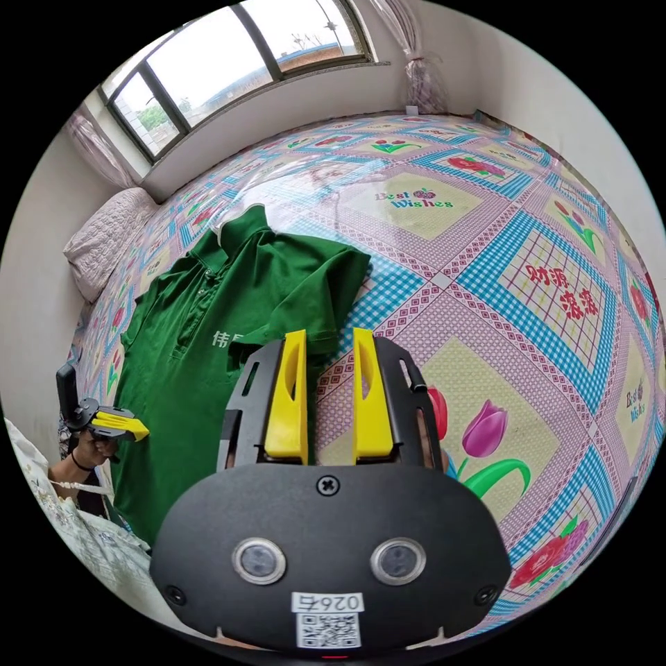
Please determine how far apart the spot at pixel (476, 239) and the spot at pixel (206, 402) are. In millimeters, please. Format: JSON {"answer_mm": 392}
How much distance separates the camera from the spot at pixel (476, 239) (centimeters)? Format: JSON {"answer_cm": 19.0}
